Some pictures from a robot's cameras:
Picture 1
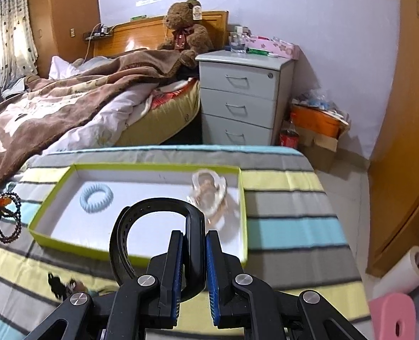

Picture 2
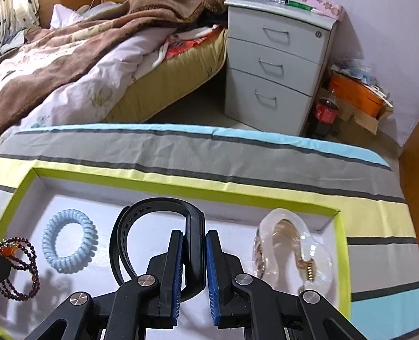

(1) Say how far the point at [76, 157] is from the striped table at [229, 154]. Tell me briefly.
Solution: approx 6.6 in
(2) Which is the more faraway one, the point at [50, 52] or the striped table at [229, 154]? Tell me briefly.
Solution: The point at [50, 52] is the farther one.
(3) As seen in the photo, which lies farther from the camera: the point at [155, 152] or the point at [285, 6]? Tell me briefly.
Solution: Looks like the point at [285, 6].
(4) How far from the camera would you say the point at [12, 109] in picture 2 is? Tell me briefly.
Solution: It's about 14.6 in away.
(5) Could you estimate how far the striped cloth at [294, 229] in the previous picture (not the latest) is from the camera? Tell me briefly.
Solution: About 10.4 in from the camera.
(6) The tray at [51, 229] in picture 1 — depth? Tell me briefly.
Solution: 9.7 in, roughly.
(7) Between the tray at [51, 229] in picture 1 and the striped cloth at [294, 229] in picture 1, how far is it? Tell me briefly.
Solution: 13.3 in or so.
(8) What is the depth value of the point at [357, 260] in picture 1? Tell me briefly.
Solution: Estimated at 28.0 in.
